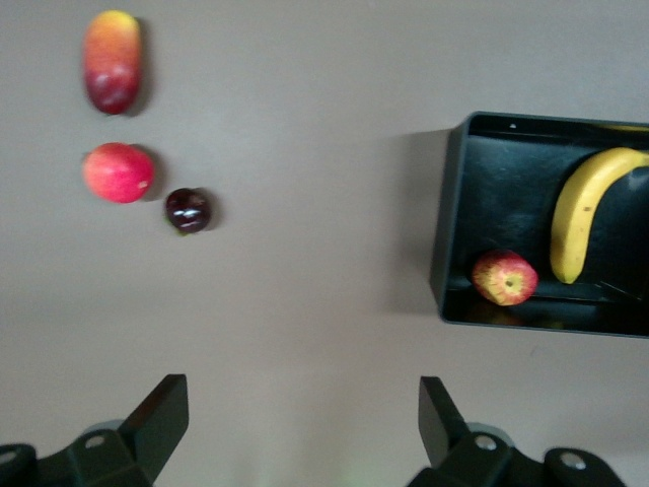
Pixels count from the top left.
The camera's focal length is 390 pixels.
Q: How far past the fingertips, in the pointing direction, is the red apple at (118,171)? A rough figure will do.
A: 33 cm
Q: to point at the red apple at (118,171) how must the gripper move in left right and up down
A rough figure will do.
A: Left 25 cm, up 13 cm
